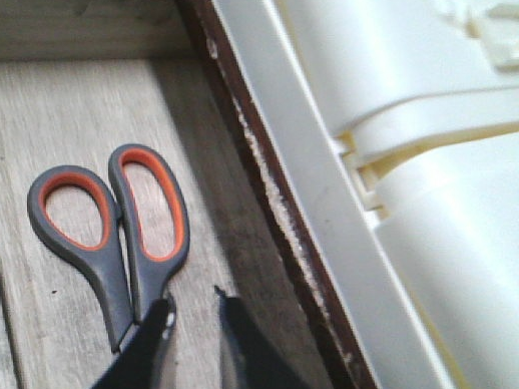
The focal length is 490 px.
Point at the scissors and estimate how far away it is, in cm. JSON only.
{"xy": [99, 261], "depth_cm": 23.2}
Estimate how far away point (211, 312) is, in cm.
25.1
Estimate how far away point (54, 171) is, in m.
0.24
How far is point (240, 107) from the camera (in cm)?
19.6
